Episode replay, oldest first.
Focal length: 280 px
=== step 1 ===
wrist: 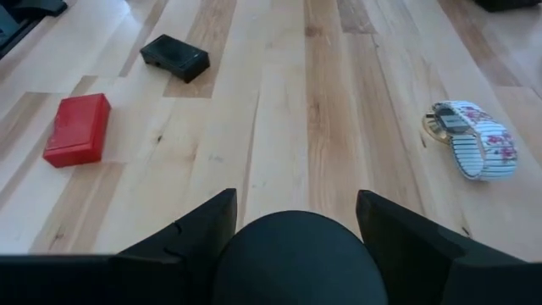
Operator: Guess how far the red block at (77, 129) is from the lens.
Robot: 21.0 centimeters
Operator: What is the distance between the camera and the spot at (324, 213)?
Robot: 18.6 centimeters
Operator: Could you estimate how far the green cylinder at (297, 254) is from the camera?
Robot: 7.3 centimeters
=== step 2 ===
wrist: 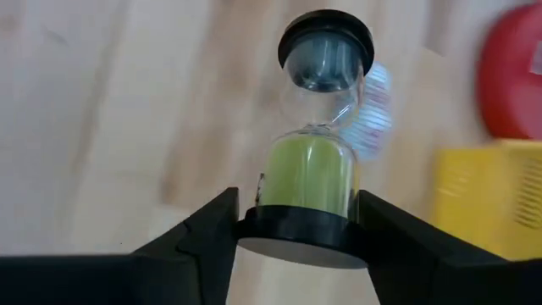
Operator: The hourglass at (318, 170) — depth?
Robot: 9.0 centimeters
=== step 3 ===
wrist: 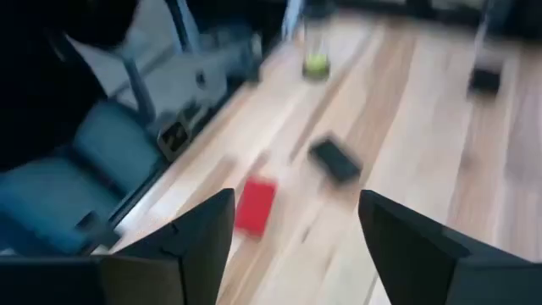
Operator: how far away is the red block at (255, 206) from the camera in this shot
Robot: 30.1 centimeters
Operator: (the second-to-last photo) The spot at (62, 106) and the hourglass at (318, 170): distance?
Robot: 14.3 centimeters
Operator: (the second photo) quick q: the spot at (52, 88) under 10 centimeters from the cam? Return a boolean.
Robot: False
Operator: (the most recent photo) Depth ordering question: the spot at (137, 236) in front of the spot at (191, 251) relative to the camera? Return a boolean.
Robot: False
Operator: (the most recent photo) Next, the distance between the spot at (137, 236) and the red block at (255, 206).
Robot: 13.9 centimeters
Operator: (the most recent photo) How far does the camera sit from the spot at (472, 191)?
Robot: 30.1 centimeters
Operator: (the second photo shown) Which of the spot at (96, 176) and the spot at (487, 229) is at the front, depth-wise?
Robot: The spot at (96, 176)
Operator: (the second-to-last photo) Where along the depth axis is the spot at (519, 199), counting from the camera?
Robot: 20.2 centimeters
